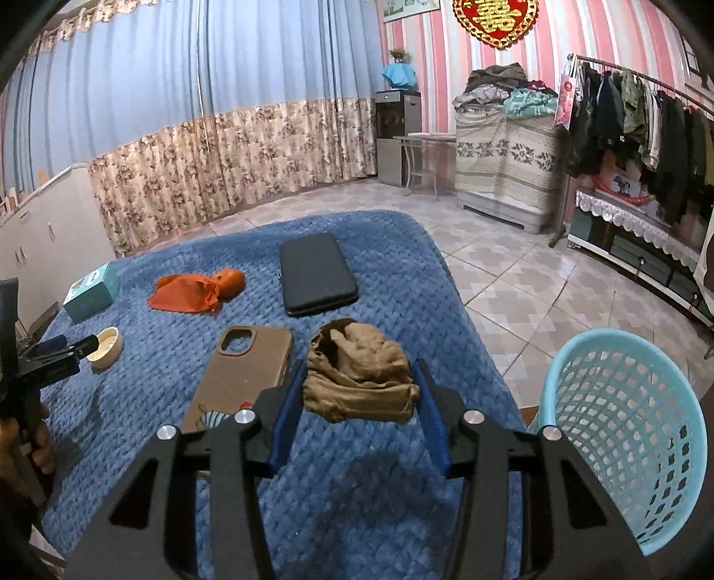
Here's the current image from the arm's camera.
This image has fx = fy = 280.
By my estimate, the spot at pixel 334,446 is 16 cm from the camera.
The camera's distance to the spot at pixel 340,66 is greater than its distance to the spot at pixel 527,187 by 58 cm.
The depth of the spot at pixel 508,276 is 122 cm.
The camera is separated from the spot at pixel 227,133 by 190 cm.
Looking through the camera, the spot at pixel 267,292 is about 32 cm away.
The spot at pixel 533,144 sits 132 cm from the camera.
Measured point to point, the spot at pixel 340,66 and the spot at pixel 334,446 are 308 cm apart.
